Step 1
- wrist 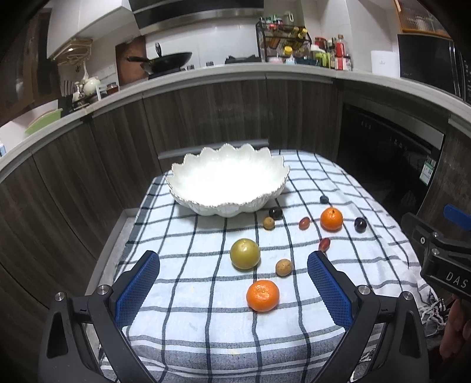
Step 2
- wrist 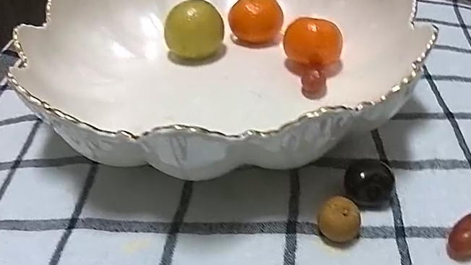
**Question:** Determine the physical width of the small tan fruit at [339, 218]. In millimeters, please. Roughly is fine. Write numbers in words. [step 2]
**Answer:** twenty-three millimetres

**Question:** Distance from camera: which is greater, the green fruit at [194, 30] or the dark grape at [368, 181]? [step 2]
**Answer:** the green fruit

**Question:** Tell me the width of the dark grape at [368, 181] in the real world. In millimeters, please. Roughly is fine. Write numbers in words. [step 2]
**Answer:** twenty-eight millimetres

